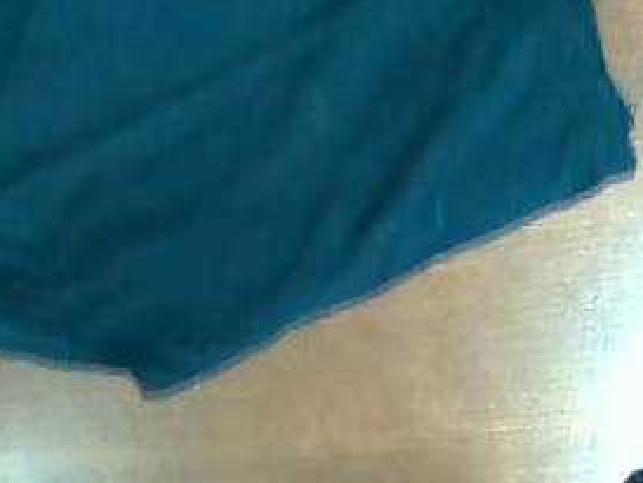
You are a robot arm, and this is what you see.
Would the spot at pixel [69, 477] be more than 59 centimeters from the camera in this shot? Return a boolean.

False

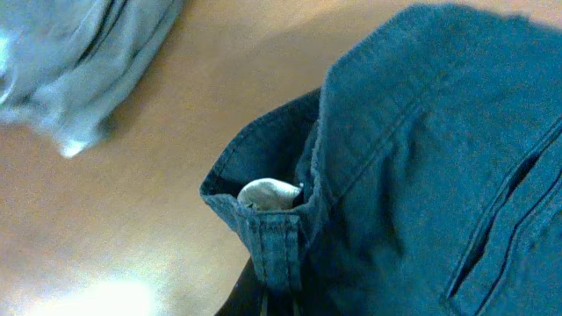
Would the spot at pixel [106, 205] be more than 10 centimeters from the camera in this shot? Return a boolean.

True

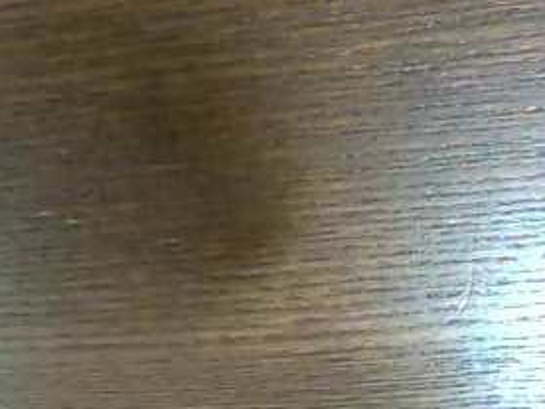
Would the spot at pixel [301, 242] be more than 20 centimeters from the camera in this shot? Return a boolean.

False

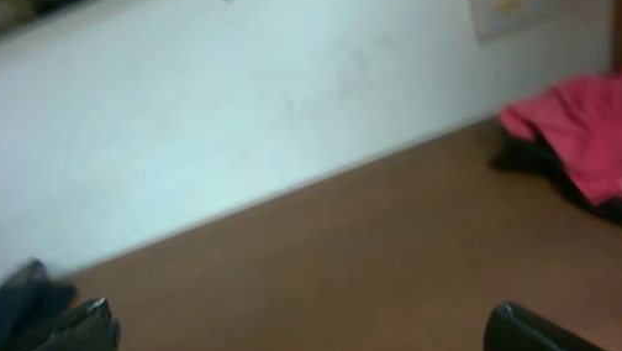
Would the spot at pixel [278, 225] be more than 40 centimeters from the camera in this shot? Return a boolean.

True

